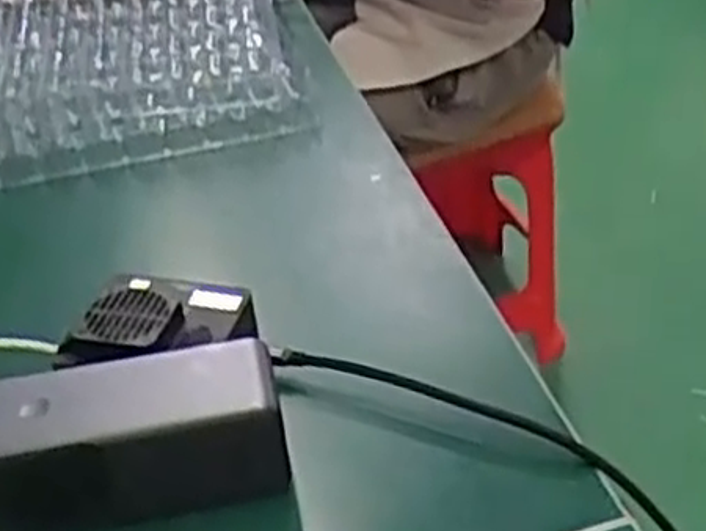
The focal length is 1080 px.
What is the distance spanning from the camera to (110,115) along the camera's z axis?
2.421 feet

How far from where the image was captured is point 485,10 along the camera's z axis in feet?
4.20

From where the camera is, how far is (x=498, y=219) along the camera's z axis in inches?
71.45

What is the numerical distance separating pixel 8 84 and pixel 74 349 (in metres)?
0.30

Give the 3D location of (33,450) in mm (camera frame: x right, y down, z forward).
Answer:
(-126, 74, 441)

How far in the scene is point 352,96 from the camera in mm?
778

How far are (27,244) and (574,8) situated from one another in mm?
920

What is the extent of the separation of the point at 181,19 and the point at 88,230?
0.20 metres

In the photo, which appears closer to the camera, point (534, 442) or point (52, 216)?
point (534, 442)

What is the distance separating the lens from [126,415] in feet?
1.49

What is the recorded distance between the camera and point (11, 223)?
0.70 metres

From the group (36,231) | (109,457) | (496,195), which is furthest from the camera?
(496,195)

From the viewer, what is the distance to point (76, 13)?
0.83m

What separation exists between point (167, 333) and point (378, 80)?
2.746 feet

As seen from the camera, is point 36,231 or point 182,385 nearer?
point 182,385

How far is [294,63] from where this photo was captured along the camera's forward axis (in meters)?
0.78

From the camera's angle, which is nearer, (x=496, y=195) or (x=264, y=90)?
(x=264, y=90)

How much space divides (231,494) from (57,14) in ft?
1.55

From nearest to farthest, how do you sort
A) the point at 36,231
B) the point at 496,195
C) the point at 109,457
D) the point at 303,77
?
the point at 109,457 → the point at 36,231 → the point at 303,77 → the point at 496,195

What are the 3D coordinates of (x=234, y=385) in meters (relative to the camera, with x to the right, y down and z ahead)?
(-0.049, 0.051, 0.459)

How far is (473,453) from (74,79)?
0.41m

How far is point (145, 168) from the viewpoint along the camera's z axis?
0.72 metres

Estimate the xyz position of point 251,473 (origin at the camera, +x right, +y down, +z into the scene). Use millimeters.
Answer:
(-44, 91, 472)
